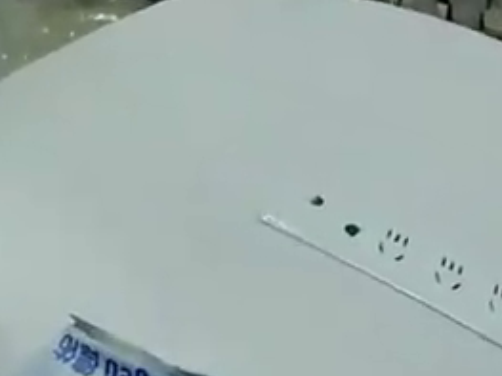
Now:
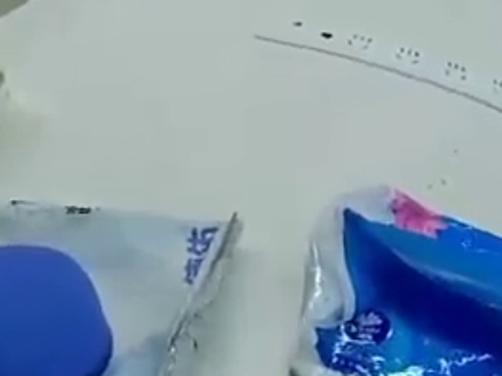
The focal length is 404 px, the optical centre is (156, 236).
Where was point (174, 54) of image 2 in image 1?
[151, 239]
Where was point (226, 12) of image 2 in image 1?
[229, 159]
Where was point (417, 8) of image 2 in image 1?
[467, 164]
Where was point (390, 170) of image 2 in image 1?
out of view
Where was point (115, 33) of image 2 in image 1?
[90, 171]
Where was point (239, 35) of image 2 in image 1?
[238, 214]
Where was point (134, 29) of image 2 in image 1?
[112, 171]
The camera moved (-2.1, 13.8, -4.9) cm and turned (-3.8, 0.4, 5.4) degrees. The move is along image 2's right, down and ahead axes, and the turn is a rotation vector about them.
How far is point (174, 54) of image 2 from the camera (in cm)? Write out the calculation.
Match in image 1: (151, 239)
Lens distortion: too large to triangulate
Estimated depth ≈ 31.4 cm
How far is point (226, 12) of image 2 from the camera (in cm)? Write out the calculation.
Match in image 1: (229, 159)
Lens distortion: too large to triangulate
Estimated depth ≈ 35.4 cm
